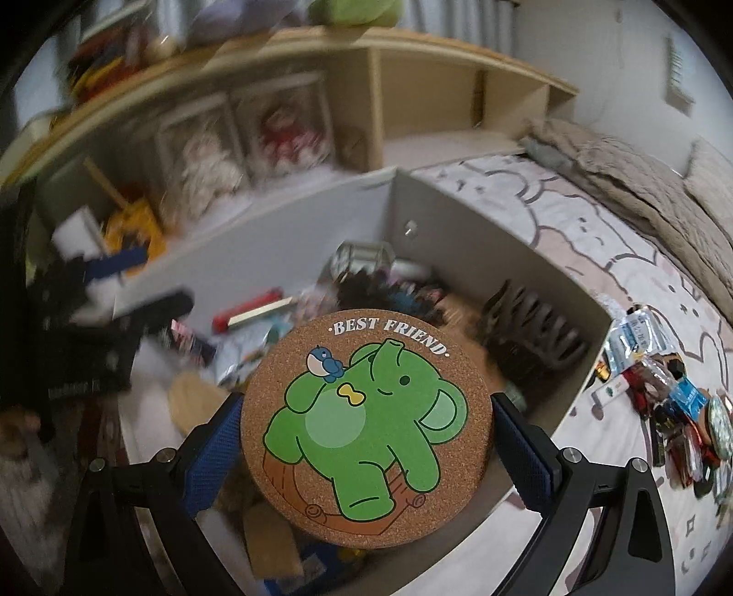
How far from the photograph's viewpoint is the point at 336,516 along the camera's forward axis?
74 millimetres

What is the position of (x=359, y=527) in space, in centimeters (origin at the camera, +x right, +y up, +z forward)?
(-0.3, -6.8, 7.3)

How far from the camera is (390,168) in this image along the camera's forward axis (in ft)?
0.90

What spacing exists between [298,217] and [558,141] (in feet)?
2.69

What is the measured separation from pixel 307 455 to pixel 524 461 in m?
0.07

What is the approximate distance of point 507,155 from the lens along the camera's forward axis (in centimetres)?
63.5

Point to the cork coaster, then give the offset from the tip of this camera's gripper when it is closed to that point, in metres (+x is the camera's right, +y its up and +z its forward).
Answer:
[367, 431], offset (-0.002, -0.003, -0.038)

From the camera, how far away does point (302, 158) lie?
44.9 centimetres

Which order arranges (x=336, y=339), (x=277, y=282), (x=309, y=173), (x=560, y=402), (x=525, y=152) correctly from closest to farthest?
(x=336, y=339), (x=560, y=402), (x=277, y=282), (x=309, y=173), (x=525, y=152)

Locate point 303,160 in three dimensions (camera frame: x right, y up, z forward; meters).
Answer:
(-0.121, 0.284, 0.452)

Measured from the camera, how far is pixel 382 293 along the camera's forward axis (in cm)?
21.9

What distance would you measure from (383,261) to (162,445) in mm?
267

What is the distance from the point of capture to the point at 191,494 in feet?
0.19

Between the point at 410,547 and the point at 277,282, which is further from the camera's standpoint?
the point at 277,282

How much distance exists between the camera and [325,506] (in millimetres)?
76

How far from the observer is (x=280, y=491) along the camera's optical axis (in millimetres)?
79

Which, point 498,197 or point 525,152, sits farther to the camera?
point 525,152

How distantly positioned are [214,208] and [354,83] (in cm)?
31.6
